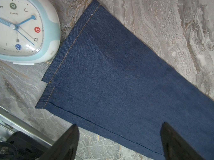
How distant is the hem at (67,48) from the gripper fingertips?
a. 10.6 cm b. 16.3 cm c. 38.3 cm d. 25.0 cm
b.

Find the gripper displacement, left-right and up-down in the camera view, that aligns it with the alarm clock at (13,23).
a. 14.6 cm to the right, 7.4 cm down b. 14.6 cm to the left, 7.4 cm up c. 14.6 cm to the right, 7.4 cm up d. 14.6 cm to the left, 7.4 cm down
b.

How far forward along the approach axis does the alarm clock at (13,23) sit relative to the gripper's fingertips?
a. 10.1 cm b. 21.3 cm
a.

